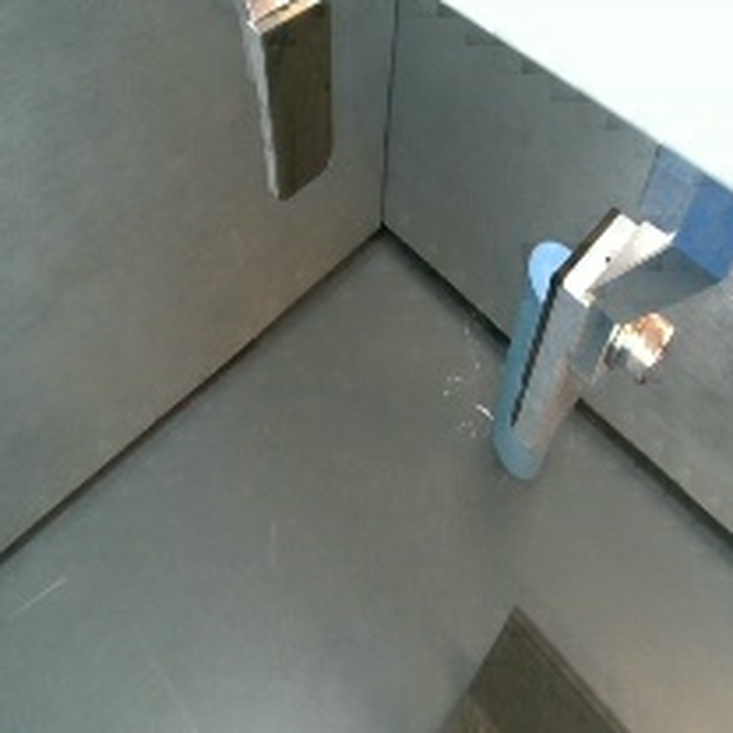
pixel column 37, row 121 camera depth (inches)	11.7
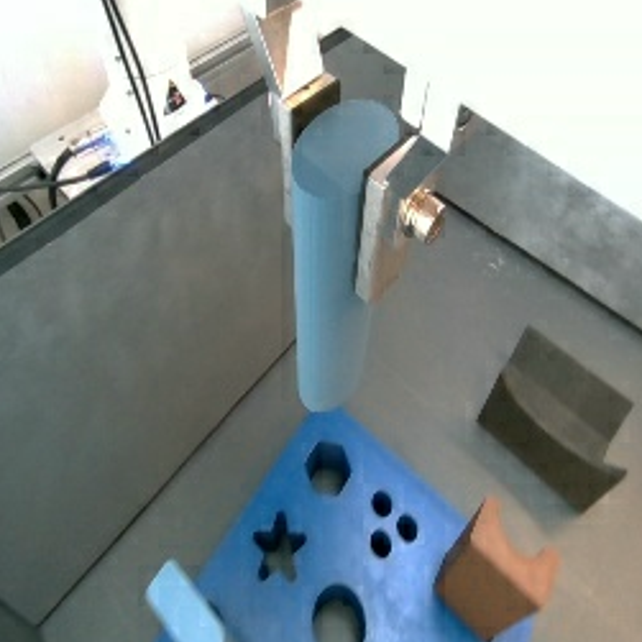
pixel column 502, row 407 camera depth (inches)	16.5
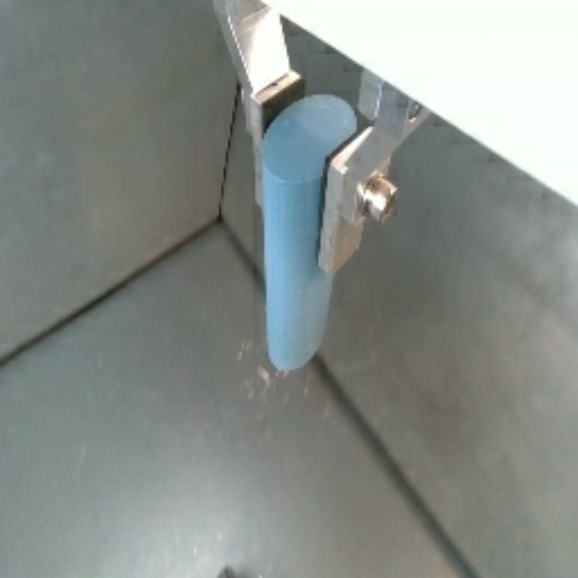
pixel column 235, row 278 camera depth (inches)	13.0
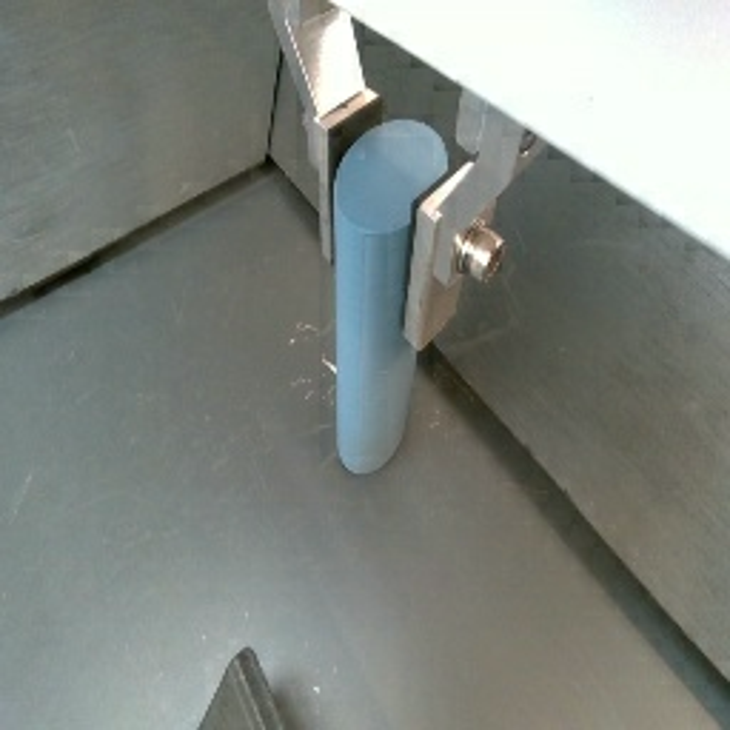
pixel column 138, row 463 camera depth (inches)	7.8
